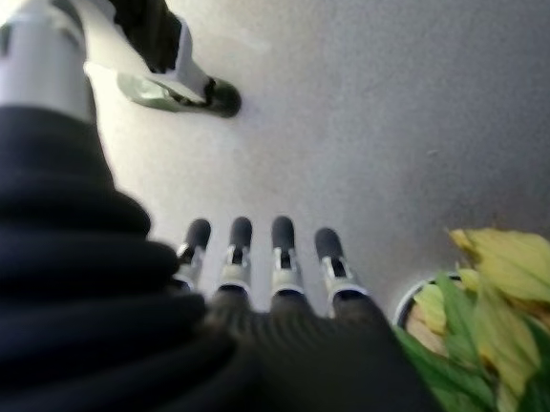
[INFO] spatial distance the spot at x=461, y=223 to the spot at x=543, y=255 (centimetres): 30
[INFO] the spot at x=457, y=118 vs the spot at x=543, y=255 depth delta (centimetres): 25
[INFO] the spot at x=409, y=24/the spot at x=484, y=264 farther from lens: spot at x=409, y=24
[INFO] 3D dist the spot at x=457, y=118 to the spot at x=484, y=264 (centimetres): 32
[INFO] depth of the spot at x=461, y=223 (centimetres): 59
